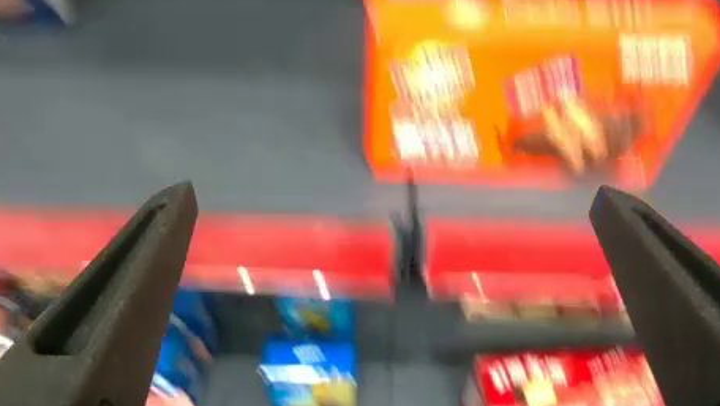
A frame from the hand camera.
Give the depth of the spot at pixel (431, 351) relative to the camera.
About 0.691 m.
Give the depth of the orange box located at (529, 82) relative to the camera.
About 0.301 m.
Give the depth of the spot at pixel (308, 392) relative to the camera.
About 0.571 m.
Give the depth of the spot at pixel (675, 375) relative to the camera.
About 0.090 m.
